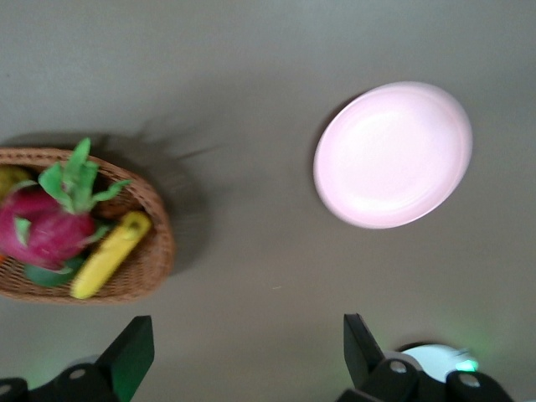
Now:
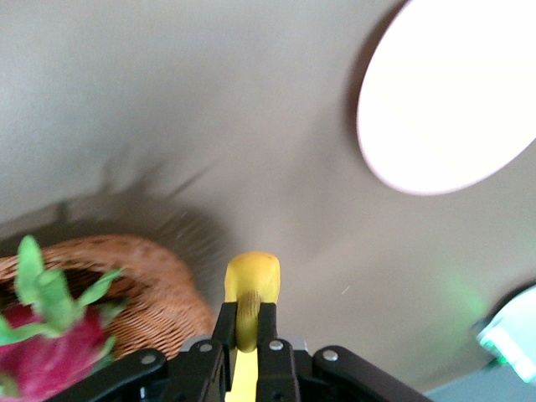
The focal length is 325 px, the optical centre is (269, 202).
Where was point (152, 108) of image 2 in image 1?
[192, 98]
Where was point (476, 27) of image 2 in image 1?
[403, 124]
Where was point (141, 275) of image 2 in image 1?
[140, 196]
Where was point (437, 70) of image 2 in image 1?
[375, 142]
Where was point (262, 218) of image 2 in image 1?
[234, 200]
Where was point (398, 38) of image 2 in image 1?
[353, 112]
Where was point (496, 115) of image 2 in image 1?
[409, 187]
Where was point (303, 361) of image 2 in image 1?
on the gripper
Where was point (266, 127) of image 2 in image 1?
[258, 137]
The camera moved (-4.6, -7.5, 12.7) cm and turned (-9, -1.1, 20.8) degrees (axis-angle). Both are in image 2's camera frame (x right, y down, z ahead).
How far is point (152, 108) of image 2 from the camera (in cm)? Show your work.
In image 1: (192, 98)
Lens distortion: small
Without the rotation = (192, 98) rotated by (9, 1.1, -20.8) degrees = (151, 76)
Parallax in y = 76 − 108 = -32 px
Pixels from centre = 76 − 202 = -126 px
Depth = (focal length × move down − pixels from centre × move ahead) ÷ parallax = (325 × (-7.5) − (-126) × 12.7) ÷ (-32) = (-2437.5 − (-1600.2)) ÷ (-32) = -837.3 ÷ (-32) = 26.2 cm
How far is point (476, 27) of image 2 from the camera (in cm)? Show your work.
In image 1: (403, 124)
Lens distortion: small
Without the rotation = (403, 124) rotated by (9, 1.1, -20.8) degrees = (370, 20)
Parallax in x = 370 − 476 = -106 px
Pixels from centre = 370 − 269 = 101 px
Depth = (focal length × move right − pixels from centre × move ahead) ÷ parallax = (325 × (-4.6) − 101 × 12.7) ÷ (-106) = (-1495 − 1282.7) ÷ (-106) = -2777.7 ÷ (-106) = 26.2 cm
